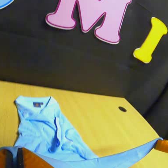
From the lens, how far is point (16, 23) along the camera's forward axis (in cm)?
39.2

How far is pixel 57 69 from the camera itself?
0.581 m

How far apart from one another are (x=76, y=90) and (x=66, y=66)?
16.0 centimetres

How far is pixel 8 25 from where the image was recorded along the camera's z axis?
0.383 meters

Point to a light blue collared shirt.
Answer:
(50, 130)

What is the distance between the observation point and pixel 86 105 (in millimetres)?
600

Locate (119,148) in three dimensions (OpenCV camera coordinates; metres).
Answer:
(0.145, 0.231, 0.425)

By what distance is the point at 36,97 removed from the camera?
1.688ft

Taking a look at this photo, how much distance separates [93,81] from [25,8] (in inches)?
18.17

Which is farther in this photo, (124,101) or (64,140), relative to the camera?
(124,101)

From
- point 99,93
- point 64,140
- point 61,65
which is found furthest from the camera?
point 99,93

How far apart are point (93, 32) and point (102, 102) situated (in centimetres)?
36.3

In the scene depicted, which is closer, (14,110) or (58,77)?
(14,110)

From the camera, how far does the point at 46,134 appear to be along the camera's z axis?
0.343 metres

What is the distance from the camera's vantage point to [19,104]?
1.383 ft

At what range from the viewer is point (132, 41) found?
0.633 metres

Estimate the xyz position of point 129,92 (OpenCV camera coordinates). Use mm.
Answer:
(295, 57, 855)

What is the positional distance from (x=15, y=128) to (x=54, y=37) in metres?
0.372
